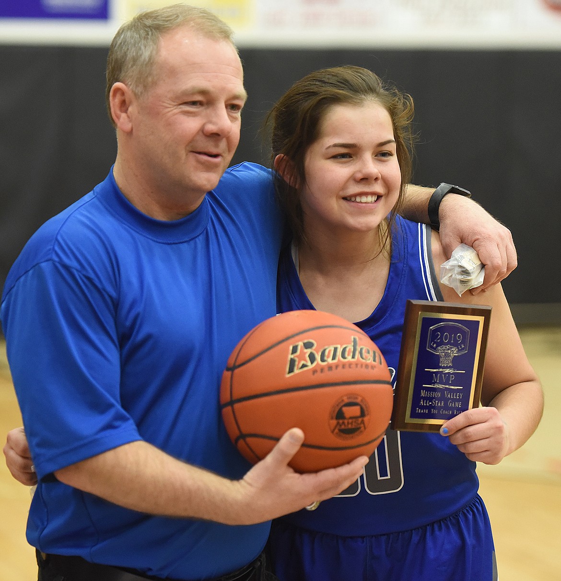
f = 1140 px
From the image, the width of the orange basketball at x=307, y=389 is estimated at 0.23 m.
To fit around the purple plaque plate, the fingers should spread 0.12 m.
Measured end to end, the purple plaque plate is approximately 0.19 m.
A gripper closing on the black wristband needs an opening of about 0.02 m.
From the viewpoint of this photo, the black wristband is 1.87 m away.
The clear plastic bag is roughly 0.06 m across.
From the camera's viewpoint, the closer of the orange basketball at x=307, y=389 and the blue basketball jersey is the orange basketball.
